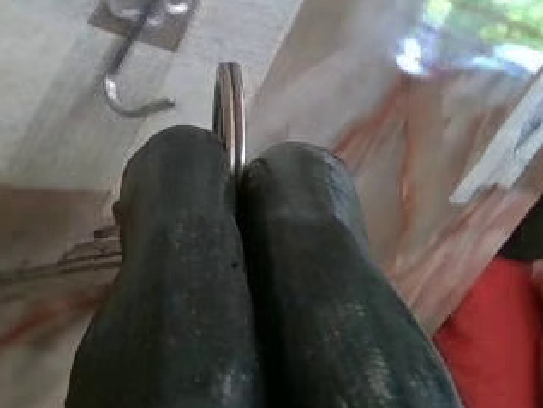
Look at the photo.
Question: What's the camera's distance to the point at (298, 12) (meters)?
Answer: 0.158 m

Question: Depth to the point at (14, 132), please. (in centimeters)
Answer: 11.7 cm

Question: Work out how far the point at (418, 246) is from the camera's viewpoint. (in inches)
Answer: 14.6 in

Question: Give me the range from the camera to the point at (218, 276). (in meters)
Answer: 0.066 m

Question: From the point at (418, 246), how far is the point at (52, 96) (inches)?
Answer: 11.0 in

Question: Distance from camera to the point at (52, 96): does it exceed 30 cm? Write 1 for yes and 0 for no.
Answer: 0

